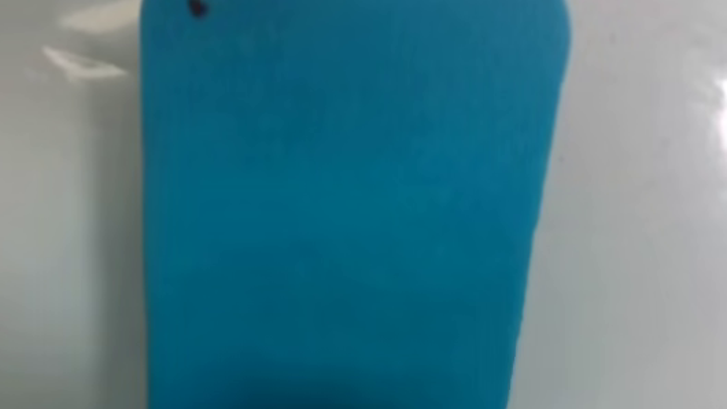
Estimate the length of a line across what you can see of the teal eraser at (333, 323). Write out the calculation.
Real size ≈ 4.7 cm
Edges: (148, 323), (519, 323)
Size in pixels = 519 − 148 = 371 px
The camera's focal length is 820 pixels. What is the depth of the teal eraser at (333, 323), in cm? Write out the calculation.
Depth = focal length × real size ÷ size in pixels = 820 × 4.7 ÷ 371 = 10.4 cm
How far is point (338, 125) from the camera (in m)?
0.099
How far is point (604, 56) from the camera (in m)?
0.110
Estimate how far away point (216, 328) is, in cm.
10.5
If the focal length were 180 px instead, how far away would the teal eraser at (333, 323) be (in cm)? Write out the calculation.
Depth = focal length × real size ÷ size in pixels = 180 × 4.7 ÷ 371 = 2.3 cm
